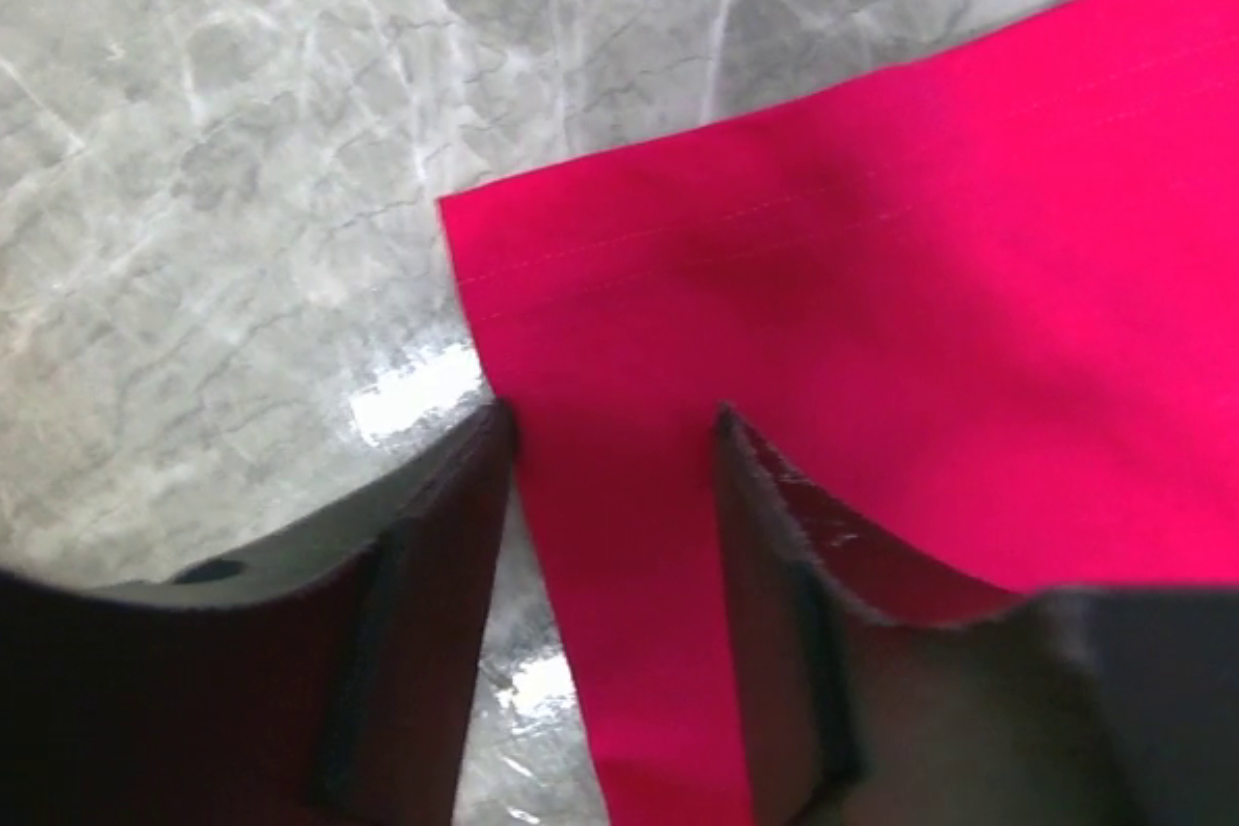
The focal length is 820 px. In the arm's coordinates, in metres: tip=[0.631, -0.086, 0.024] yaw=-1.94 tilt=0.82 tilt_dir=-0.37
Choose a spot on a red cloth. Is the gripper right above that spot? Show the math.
Red cloth: at (993, 277)
Spot straight below the gripper: (611, 426)
Error right in the image ≈ 0.069 m
Error up in the image ≈ 0.029 m
Image right, in the arm's axes = (cos(yaw), sin(yaw)) = (cos(-1.94), sin(-1.94)) = (-0.361, -0.933)
Image up, in the arm's axes = (-sin(yaw), cos(yaw)) = (0.933, -0.361)
Move = error right × image right + error up × image up = 0.069 × (-0.361, -0.933) + 0.029 × (0.933, -0.361) = (0.002, -0.075) m
Target = tip + move = (0.631, -0.086) + (0.002, -0.075) = (0.633, -0.161) m
Distance to move = √(0.002² + (-0.075)²) = 0.075 m
Lined up (within 0.02 m)? 0.075 ≥ 0.02, so no
